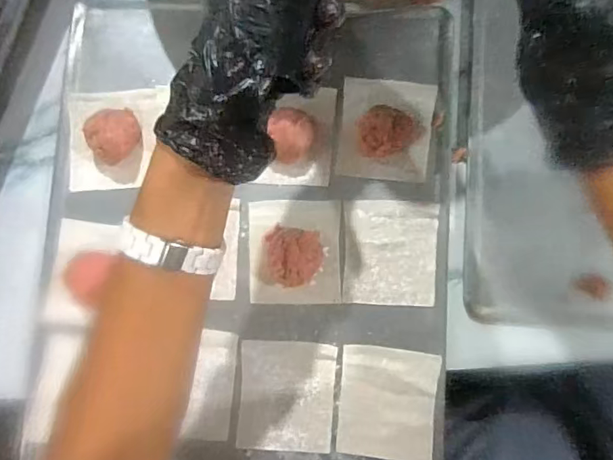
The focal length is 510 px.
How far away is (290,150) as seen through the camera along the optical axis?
0.415m

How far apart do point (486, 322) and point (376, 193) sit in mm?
137

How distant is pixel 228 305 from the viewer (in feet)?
1.380

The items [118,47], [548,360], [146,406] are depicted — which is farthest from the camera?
[118,47]

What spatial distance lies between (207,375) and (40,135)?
258 mm

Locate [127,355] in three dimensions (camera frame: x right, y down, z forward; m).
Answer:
(-0.091, 0.063, 0.260)

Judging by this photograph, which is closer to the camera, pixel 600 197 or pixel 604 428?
pixel 600 197

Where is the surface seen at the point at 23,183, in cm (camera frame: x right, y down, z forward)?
(-24.7, -4.0, 44.9)

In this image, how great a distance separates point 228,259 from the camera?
42.3 cm

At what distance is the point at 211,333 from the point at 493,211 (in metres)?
0.251

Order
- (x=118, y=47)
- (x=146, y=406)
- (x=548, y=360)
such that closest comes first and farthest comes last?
(x=146, y=406), (x=548, y=360), (x=118, y=47)

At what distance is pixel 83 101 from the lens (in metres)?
0.451

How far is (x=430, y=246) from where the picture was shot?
0.418m

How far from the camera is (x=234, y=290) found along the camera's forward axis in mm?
425

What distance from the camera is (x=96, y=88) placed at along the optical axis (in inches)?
18.01

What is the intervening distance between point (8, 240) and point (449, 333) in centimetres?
38.4

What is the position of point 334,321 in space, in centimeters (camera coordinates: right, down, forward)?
(2.3, 7.5, 41.8)

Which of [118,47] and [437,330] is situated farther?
[118,47]

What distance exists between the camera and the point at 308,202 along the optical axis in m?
0.430

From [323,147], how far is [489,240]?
157 millimetres

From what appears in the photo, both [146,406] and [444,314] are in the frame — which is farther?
[444,314]

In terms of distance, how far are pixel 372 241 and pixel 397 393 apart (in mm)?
123

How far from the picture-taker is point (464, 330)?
0.416 meters
